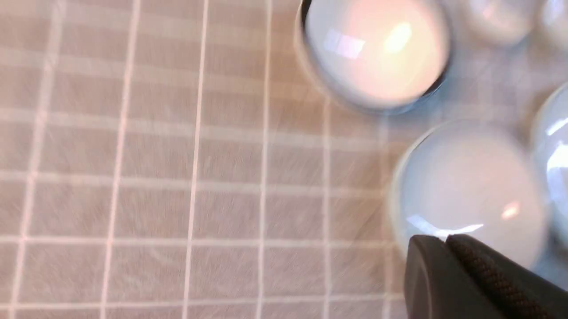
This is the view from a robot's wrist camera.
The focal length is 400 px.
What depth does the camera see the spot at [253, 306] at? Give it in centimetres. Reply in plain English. Roughly 27.0 cm from the viewpoint.
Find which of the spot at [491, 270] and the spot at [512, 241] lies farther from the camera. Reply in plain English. The spot at [512, 241], it's more distant.
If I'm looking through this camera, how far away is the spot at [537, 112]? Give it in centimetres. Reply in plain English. Looks like 35.3 cm.
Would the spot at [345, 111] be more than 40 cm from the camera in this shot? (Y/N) N
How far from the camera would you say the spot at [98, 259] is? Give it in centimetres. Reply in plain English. 24.7 cm from the camera.
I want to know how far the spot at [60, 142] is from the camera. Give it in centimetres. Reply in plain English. Approximately 24.9 cm.
